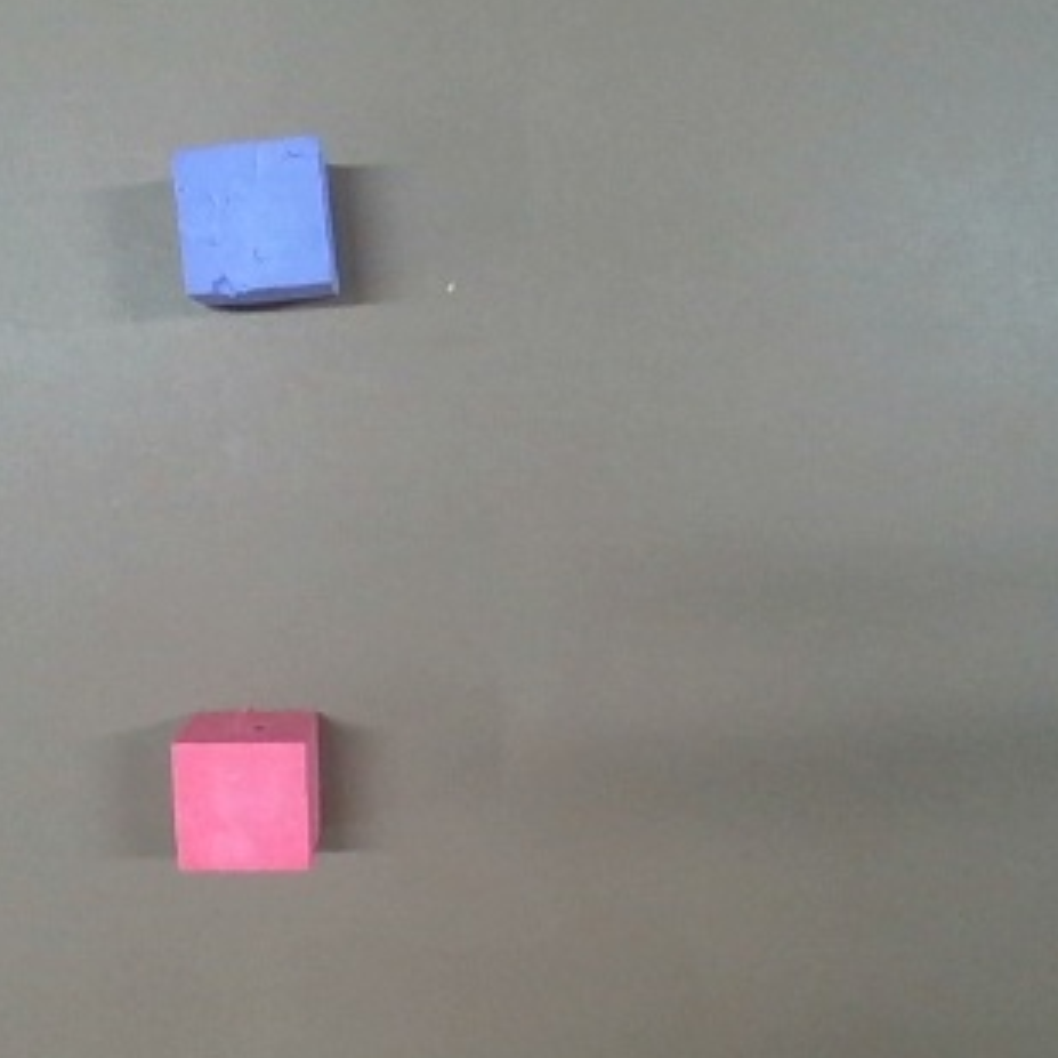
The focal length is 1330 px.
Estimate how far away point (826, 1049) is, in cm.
65.2
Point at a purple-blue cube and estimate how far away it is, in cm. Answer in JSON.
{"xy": [255, 227], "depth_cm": 53.9}
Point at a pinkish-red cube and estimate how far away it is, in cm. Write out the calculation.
Pixel: (248, 789)
Opposite edges: (172, 790), (320, 790)
Span in pixels = 320 - 172 = 148 px
Actual span: about 6.5 cm
Depth = focal length * actual span / span in pixels = 1330 * 6.5 / 148 = 58.4 cm
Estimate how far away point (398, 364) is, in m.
0.604
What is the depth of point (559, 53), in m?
0.579
